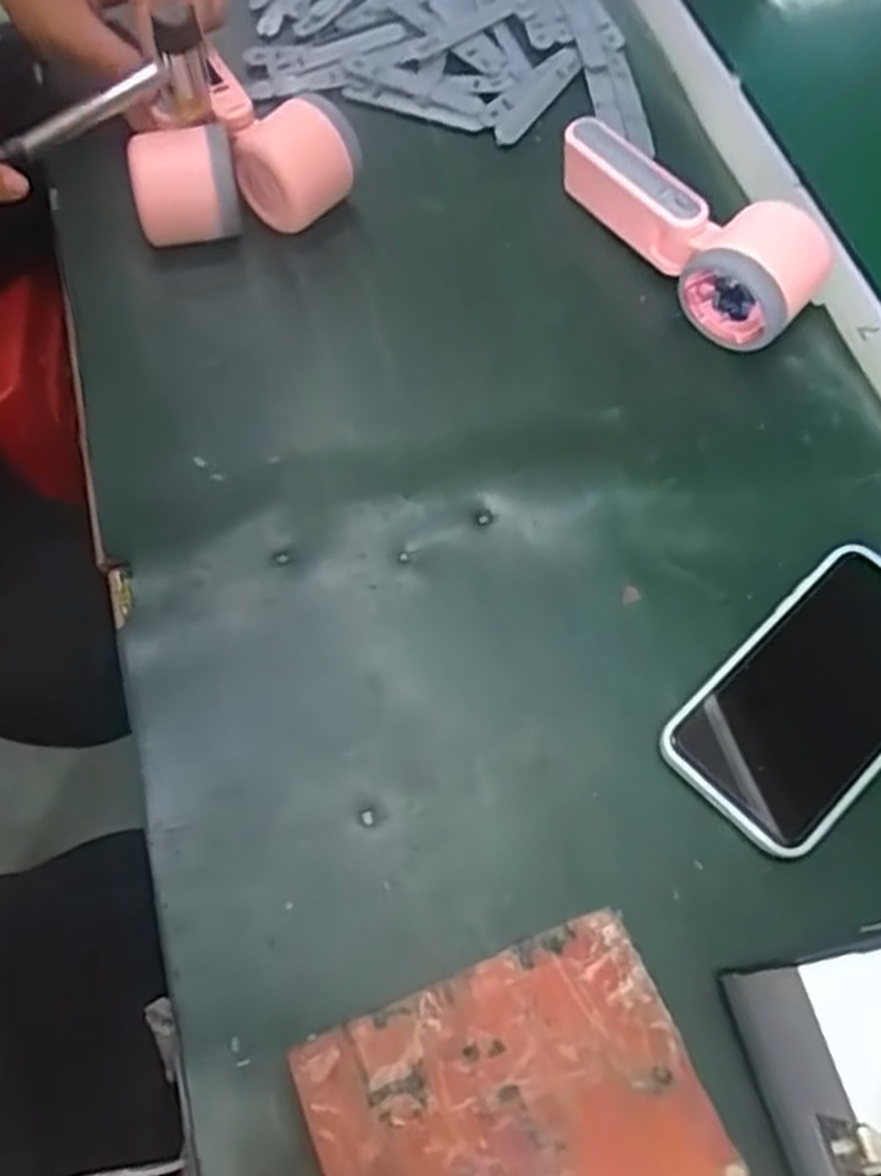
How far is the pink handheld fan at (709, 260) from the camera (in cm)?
50.1
